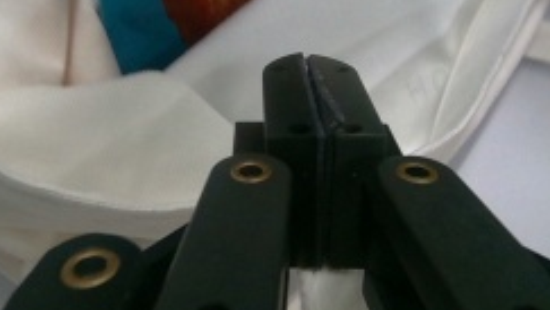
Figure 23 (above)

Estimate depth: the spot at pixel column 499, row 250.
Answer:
~63 mm
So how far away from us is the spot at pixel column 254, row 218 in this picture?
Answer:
~68 mm
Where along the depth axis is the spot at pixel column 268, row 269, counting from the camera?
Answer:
~61 mm
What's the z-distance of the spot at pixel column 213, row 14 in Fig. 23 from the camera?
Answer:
~174 mm
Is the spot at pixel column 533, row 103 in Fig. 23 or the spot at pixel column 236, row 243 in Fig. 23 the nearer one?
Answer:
the spot at pixel column 236, row 243 in Fig. 23
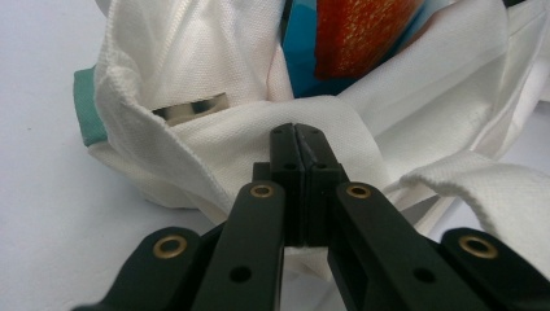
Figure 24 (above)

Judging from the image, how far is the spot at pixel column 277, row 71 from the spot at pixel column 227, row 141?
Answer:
~52 mm
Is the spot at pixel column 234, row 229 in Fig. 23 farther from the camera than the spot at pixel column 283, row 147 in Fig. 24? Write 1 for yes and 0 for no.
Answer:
0
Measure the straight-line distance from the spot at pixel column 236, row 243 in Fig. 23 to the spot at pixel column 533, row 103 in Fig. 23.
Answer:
~229 mm
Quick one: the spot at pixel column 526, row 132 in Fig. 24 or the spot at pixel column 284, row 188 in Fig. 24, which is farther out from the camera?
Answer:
the spot at pixel column 526, row 132 in Fig. 24
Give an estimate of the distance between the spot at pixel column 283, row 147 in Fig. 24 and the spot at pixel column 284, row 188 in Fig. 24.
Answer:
~17 mm
